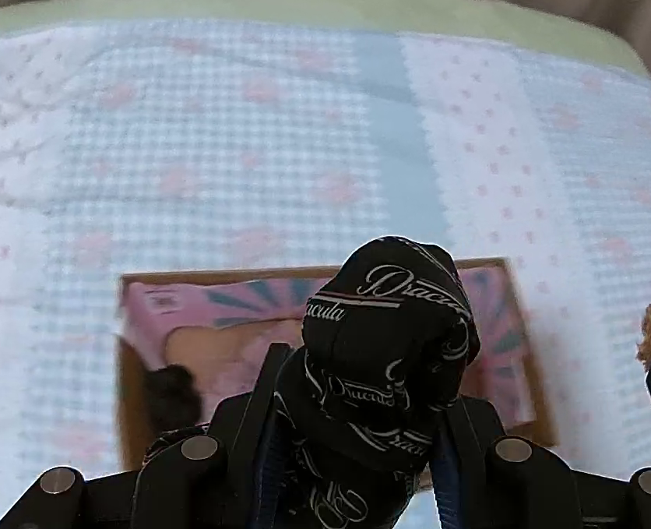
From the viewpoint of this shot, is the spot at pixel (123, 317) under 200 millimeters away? no
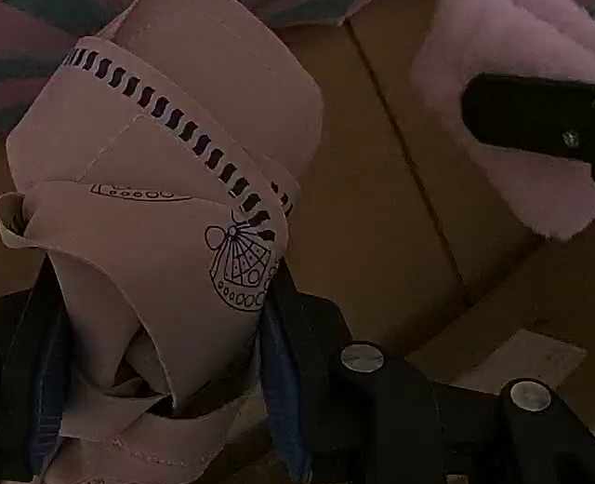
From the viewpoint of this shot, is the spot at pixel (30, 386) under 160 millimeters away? yes
